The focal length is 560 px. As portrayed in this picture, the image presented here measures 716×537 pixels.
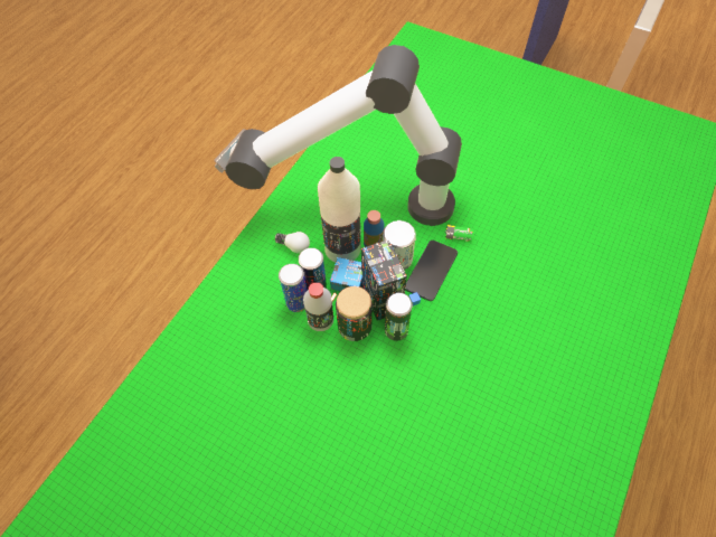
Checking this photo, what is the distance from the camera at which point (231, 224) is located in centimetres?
246.7

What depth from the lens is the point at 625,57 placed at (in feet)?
6.425

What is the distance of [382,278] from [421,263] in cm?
22.4

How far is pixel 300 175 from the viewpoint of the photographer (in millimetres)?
1481

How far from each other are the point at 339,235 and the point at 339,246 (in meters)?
0.046

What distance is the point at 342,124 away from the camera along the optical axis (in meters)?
1.141

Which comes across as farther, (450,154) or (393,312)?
(450,154)

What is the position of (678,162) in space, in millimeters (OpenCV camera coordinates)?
(853, -281, 1486)

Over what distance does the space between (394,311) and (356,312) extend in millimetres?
77

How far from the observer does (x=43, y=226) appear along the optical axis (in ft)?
8.116

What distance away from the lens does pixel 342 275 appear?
1.278m

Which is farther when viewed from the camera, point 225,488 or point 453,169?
point 453,169

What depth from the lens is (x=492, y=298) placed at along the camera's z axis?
4.220ft

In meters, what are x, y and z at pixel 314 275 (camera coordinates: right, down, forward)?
(-0.093, 0.016, 1.207)

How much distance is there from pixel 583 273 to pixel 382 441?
24.37 inches

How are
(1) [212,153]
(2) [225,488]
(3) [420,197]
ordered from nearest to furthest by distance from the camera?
(2) [225,488], (3) [420,197], (1) [212,153]

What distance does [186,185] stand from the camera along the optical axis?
258.3cm
